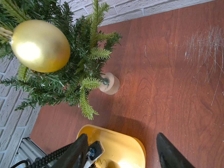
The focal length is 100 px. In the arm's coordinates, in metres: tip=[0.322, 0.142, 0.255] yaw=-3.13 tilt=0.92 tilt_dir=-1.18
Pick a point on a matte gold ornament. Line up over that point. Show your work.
Matte gold ornament: at (40, 46)
Going straight down, the gripper lands at: (157, 129)
Offset right in the picture: about -0.067 m
Offset up in the picture: about 0.084 m
Picture right, in the arm's axes = (cos(yaw), sin(yaw)) = (cos(-3.13), sin(-3.13)) = (-1.000, -0.012)
Picture up, in the arm's axes = (-sin(yaw), cos(yaw)) = (0.012, -1.000)
Move = offset right * picture right + offset up * picture up = -0.067 * (-1.000, -0.012) + 0.084 * (0.012, -1.000) = (0.068, -0.083) m
Goal = tip + move = (0.322, 0.142) + (0.068, -0.083) = (0.390, 0.059) m
Length of the move = sqrt(0.068^2 + (-0.083)^2) = 0.107 m
Lined up already (within 0.02 m)? 0.107 >= 0.02, so no
